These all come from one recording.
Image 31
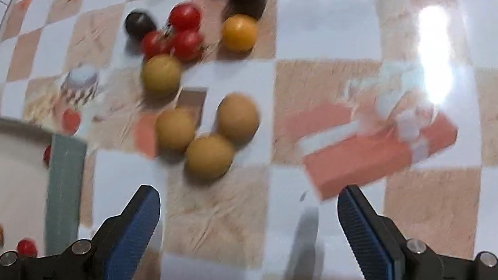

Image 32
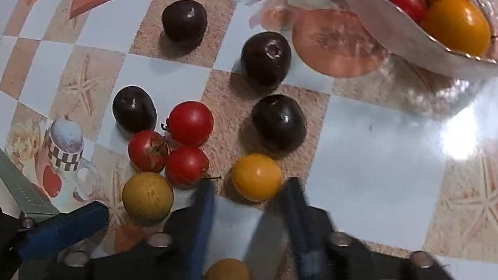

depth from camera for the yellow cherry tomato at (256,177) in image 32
The depth of the yellow cherry tomato at (256,177) in image 32 is 117 mm.
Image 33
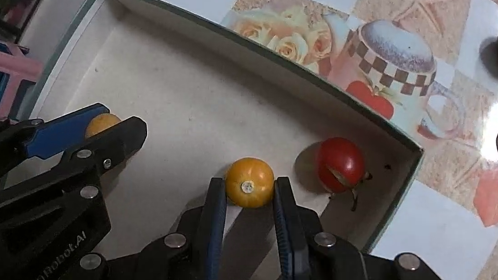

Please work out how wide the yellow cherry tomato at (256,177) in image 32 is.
To grasp the yellow cherry tomato at (256,177) in image 32, the gripper must open about 23 mm.
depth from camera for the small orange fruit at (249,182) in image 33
The depth of the small orange fruit at (249,182) in image 33 is 115 mm.
